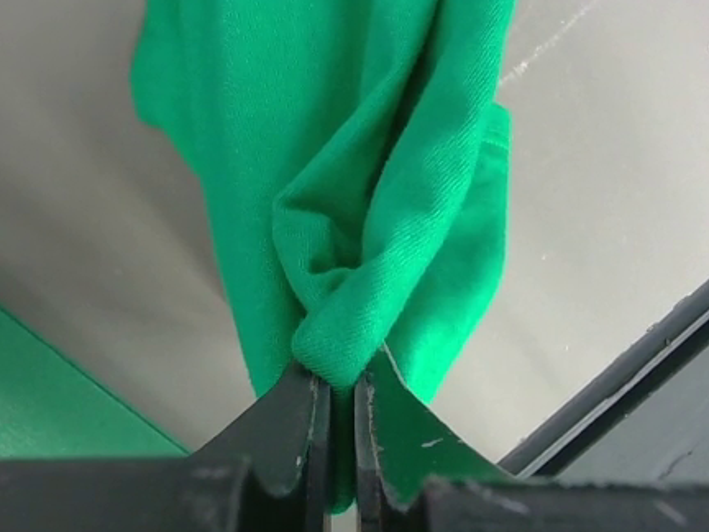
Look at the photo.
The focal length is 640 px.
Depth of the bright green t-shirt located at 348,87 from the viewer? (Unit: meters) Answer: approx. 0.198 meters
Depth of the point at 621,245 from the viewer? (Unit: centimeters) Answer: approx. 36.0 centimeters
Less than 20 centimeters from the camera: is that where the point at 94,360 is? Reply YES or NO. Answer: NO
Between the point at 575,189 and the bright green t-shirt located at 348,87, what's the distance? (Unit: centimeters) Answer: approx. 18.4 centimeters
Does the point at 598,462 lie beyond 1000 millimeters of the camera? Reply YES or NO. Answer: NO
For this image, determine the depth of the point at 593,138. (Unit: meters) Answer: approx. 0.332 meters
